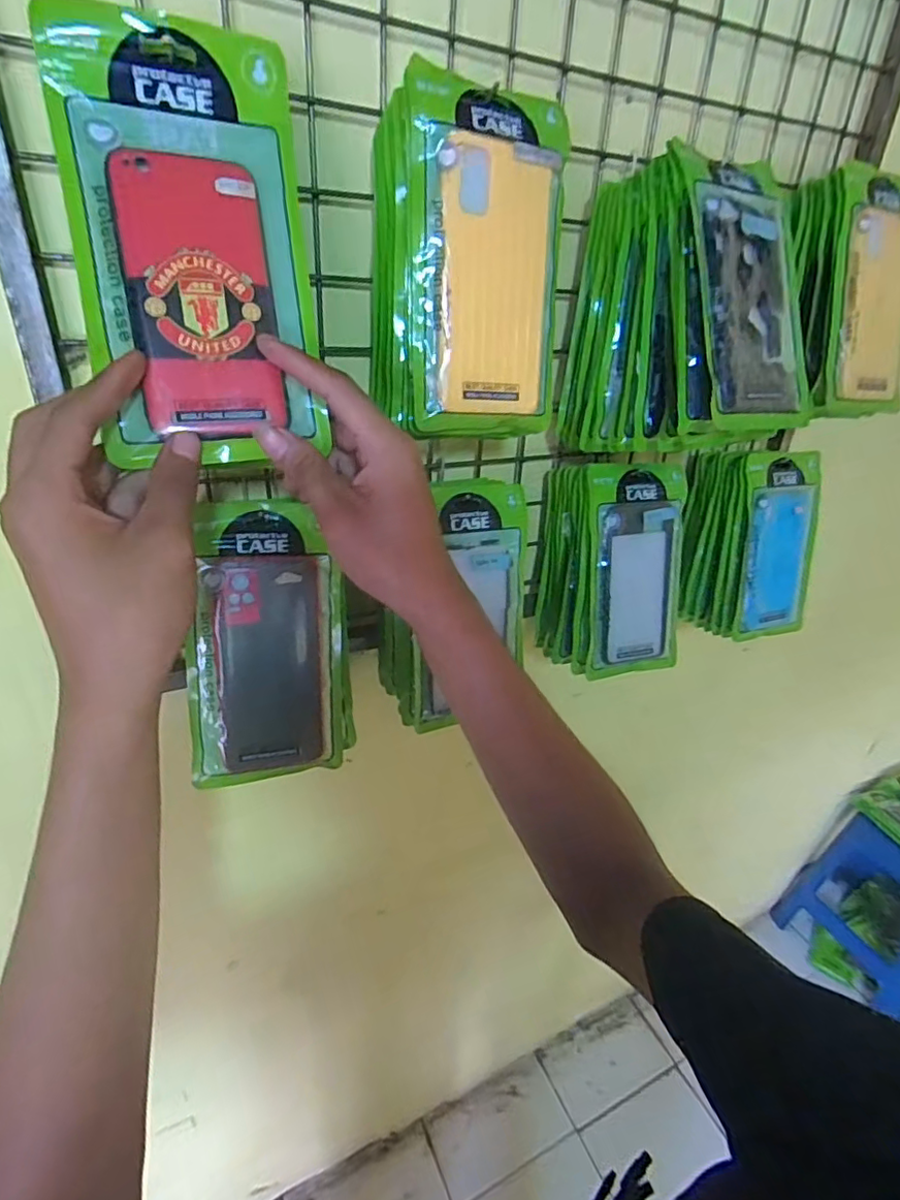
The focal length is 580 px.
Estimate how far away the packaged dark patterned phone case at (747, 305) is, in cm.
44.5
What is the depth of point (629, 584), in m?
0.581
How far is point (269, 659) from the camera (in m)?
0.435
